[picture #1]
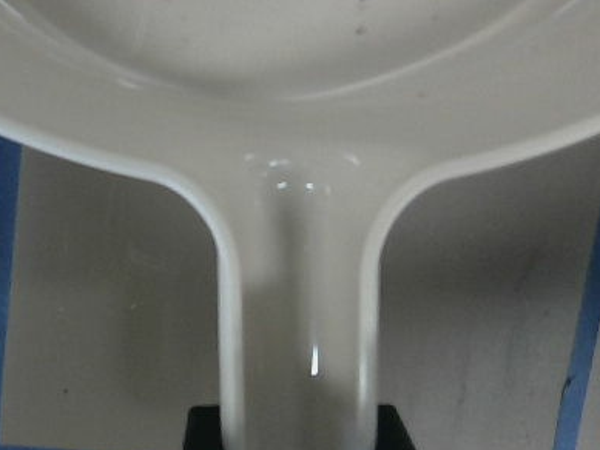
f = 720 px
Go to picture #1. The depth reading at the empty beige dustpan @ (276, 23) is seven inches.
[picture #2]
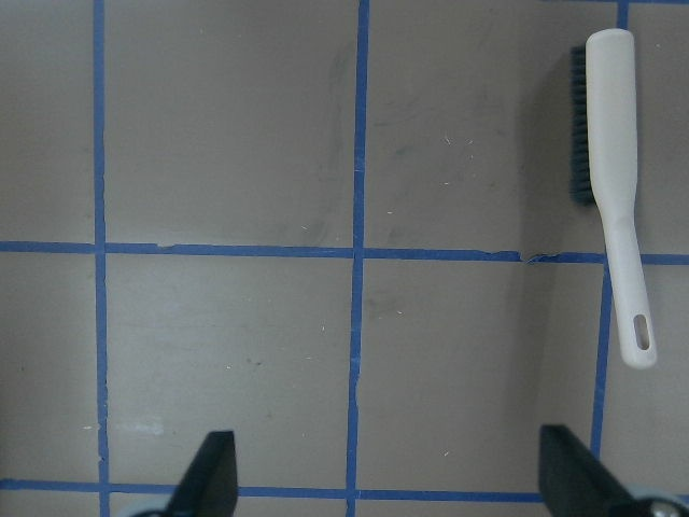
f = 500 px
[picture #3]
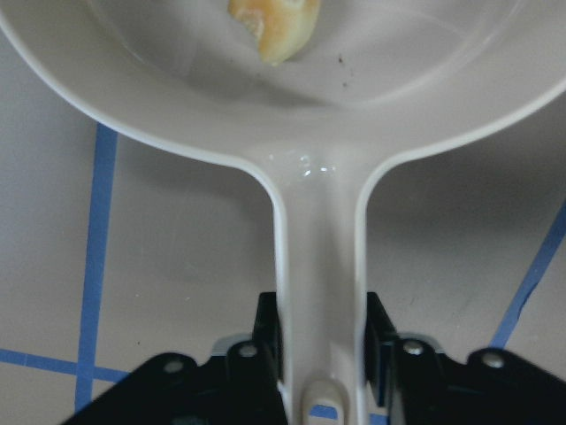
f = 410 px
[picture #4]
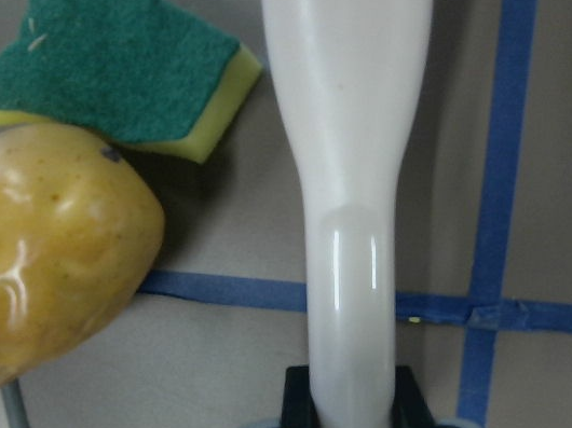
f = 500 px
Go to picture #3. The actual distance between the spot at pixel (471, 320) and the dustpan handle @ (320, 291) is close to five inches.
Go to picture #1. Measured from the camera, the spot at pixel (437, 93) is seven inches away.
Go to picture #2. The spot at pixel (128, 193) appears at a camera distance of eighteen inches.
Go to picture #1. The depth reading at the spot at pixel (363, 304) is five inches.
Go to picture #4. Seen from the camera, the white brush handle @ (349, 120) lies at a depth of four inches.
